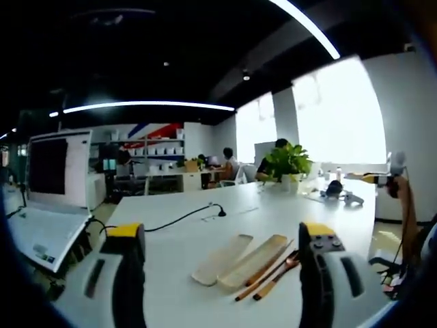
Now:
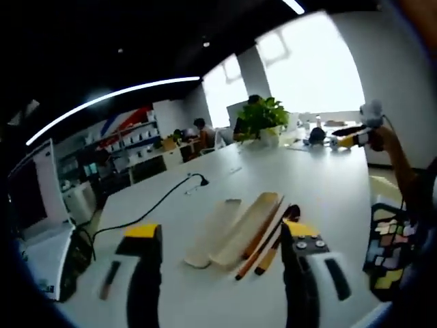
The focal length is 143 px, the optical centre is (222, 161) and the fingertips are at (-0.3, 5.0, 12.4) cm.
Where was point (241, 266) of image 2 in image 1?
[242, 291]
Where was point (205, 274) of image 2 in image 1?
[209, 291]
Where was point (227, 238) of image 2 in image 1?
[234, 266]
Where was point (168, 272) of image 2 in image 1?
[174, 284]
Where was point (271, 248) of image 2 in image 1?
[272, 280]
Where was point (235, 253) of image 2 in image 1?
[240, 279]
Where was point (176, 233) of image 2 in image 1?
[187, 252]
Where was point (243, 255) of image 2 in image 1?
[246, 282]
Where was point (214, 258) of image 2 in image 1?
[220, 279]
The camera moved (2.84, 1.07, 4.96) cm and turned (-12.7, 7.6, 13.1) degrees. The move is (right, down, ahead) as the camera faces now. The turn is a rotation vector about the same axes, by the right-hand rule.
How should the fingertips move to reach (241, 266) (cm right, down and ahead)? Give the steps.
Match in image 1: (242, 291)
Lens distortion: too large to triangulate
Depth ≈ 19.8 cm
Right of the camera ≈ 3.3 cm
Down from the camera ≈ 18.1 cm
From the fingertips = (right, down, depth) - fingertips = (3.3, 18.1, 19.8) - (-0.3, 5.0, 12.4) = (3.6, 13.1, 7.4) cm
Would closing now pinch that exact spot? no
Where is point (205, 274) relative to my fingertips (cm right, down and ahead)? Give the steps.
Match in image 1: (209, 291)
Lens distortion: too large to triangulate
Depth ≈ 19.4 cm
Right of the camera ≈ -3.0 cm
Down from the camera ≈ 19.9 cm
From the fingertips = (right, down, depth) - fingertips = (-3.0, 19.9, 19.4) - (-0.3, 5.0, 12.4) = (-2.7, 14.9, 7.0) cm
Would closing now pinch that exact spot? no
